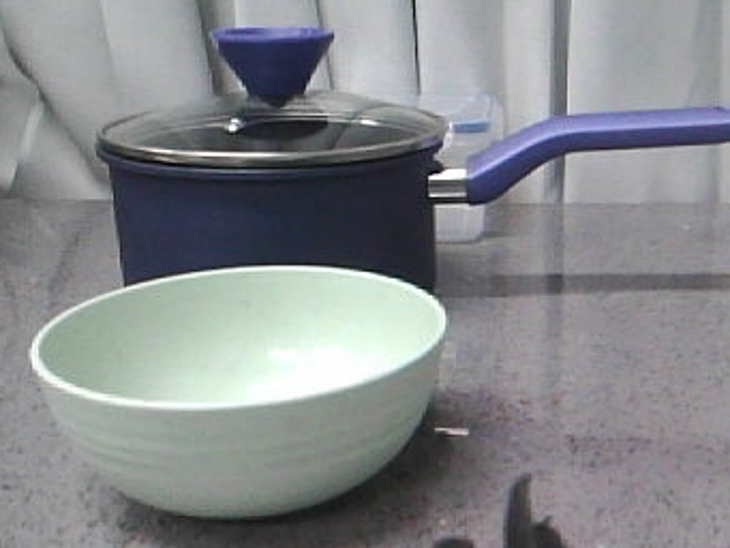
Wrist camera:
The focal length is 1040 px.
Of the surface at (360, 514) and the surface at (138, 352), which has the smaller depth? Answer in a sentence. It looks like the surface at (360, 514) is nearer.
distance from the surface at (360, 514) to the surface at (195, 9) (centimetres)? Tell me briefly. Best guess: 53.1 centimetres.
I'm trying to figure out if the surface at (219, 480) or the surface at (285, 285) is closer to the camera. Which? Answer in a sentence. It looks like the surface at (219, 480) is nearer.
How far is the surface at (219, 480) away from the surface at (202, 390) (centimetres)? Tell me briefly. Somewhere around 10.5 centimetres.
Please determine how far apart the surface at (138, 352) and the surface at (692, 435) are. Give it in centimetres. Tell me briefly. Close to 20.5 centimetres.
